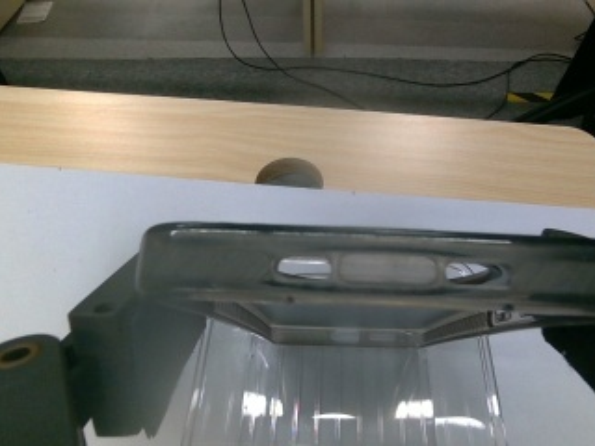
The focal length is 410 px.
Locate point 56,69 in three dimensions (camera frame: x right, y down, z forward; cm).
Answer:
(-85.7, -55.0, 151.5)

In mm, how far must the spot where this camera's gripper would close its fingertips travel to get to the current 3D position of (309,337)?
106

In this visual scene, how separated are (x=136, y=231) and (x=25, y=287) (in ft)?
0.212

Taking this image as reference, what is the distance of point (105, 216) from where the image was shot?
262mm

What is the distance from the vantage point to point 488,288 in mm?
59

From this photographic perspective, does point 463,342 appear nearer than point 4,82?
Yes

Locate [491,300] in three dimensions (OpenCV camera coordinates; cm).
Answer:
(3.0, 1.2, 5.9)

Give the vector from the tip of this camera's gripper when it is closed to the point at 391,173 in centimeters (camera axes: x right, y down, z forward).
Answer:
(5.3, -4.4, 19.2)

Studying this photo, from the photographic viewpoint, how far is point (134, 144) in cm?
33.0

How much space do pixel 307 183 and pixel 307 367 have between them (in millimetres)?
151

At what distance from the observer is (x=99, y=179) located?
0.919ft

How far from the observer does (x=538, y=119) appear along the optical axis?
1.093m

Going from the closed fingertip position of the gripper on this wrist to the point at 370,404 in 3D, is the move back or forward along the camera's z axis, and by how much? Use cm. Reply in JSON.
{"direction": "forward", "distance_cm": 8.3}

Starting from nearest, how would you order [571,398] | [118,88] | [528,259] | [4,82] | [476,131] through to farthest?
[528,259] < [571,398] < [476,131] < [4,82] < [118,88]

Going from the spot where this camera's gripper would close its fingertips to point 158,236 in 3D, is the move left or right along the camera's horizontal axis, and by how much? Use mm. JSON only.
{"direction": "left", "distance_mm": 40}

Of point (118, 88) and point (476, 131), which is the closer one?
point (476, 131)

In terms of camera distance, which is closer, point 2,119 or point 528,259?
point 528,259

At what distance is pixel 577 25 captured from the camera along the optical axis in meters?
1.550

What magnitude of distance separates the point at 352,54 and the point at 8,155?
4.478 ft

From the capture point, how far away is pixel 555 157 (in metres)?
0.305

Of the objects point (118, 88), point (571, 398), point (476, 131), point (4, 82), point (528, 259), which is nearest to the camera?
point (528, 259)

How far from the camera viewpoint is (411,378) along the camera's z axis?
199 millimetres

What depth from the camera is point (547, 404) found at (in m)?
0.189

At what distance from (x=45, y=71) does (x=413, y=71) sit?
132.1 centimetres

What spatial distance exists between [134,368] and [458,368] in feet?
0.580

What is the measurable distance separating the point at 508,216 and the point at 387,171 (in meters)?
0.093

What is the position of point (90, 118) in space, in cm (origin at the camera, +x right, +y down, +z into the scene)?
(-17.0, -8.7, 34.7)
